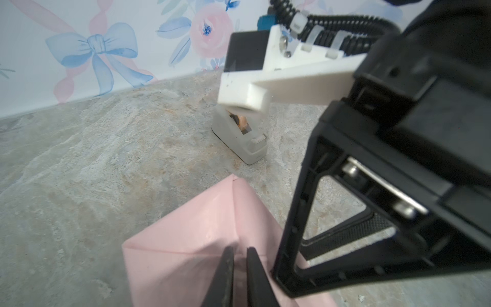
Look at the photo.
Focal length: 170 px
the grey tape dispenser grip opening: 0.06 m.
